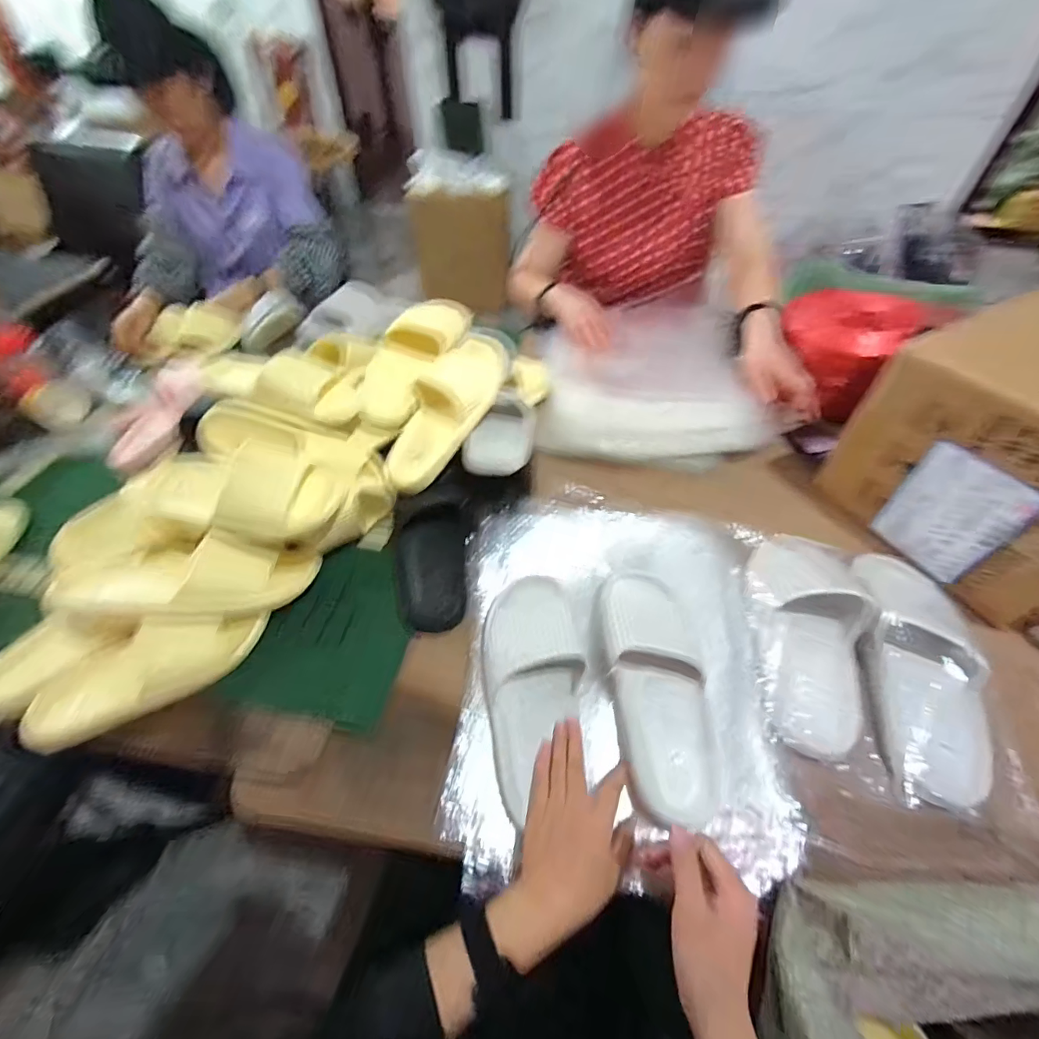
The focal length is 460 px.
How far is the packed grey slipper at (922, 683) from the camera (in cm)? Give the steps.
Edges: (909, 565), (945, 809)
Physical size parallel to the image plane ≈ 27.5 cm
Apparent size = √((945 − 909)² + (809 − 565)²) = 247 px
Depth = focal length × physical size ÷ apparent size = 460 × 27.5 ÷ 247 = 51.2 cm
